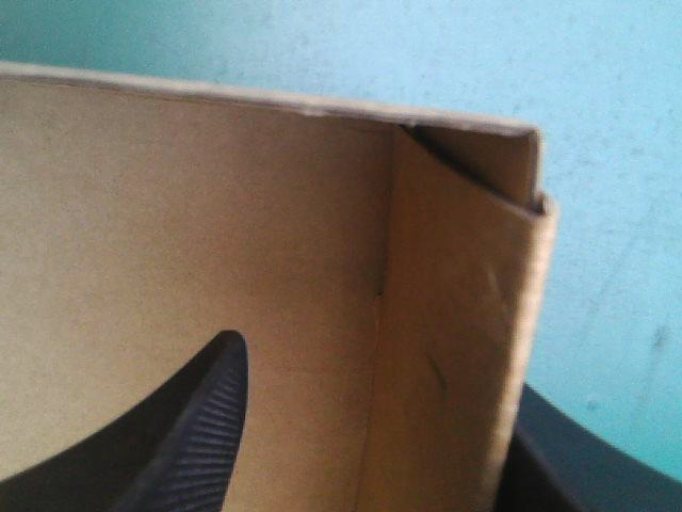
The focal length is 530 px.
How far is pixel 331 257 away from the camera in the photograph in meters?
0.19

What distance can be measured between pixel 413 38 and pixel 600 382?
0.504ft

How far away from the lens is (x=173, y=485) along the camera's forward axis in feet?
0.24

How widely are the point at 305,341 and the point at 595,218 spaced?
0.397 ft

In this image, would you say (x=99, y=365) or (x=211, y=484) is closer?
(x=211, y=484)

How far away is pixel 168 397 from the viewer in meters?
0.09

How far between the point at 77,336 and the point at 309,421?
9.1cm

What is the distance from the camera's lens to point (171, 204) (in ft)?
0.61

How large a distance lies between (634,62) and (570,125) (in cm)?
3.2

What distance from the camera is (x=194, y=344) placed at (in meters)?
0.20

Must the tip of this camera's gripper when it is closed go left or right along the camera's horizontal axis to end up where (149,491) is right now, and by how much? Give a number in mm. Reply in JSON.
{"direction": "left", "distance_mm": 24}

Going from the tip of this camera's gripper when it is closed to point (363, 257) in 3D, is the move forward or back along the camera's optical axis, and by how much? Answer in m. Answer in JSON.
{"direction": "forward", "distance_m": 0.071}

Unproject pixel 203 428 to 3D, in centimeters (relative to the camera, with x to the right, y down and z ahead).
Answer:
(-2.3, 3.3, 8.9)

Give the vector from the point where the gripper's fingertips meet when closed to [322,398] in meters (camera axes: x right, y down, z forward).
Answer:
(-0.008, 0.032, 0.079)

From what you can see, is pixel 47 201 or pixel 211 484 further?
pixel 47 201

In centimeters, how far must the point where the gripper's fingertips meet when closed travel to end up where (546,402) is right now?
4.7

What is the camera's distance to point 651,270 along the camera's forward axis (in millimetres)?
209

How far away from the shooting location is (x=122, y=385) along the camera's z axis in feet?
0.64

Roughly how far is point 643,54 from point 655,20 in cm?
1.3

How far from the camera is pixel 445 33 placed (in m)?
0.19

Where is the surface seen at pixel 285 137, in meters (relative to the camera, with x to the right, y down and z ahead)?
(-0.019, -0.033, 0.184)

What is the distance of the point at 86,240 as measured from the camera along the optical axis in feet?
0.61

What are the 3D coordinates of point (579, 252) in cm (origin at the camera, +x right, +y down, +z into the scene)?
(9.3, 0.8, 20.6)

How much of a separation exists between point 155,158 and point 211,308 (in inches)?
2.24

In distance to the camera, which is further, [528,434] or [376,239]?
[376,239]
